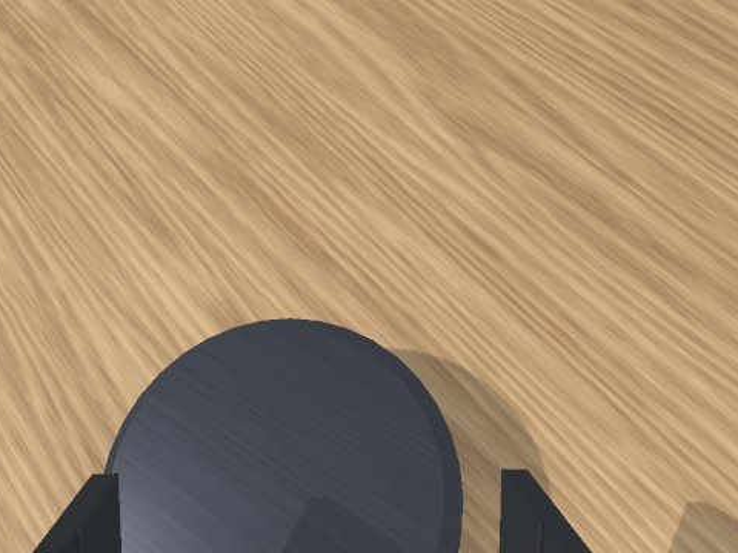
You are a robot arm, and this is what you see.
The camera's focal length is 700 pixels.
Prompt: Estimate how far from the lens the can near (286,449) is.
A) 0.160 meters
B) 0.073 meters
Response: A)

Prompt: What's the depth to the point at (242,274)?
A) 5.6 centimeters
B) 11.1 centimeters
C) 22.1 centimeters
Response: C)

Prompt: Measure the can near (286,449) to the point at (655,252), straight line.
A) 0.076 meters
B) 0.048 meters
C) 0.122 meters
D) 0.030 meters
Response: C)

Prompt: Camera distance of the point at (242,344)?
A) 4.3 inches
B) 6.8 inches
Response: B)

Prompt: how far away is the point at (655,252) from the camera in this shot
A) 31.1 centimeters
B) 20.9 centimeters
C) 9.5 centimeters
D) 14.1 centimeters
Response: B)

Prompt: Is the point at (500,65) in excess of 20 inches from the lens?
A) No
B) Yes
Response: A)

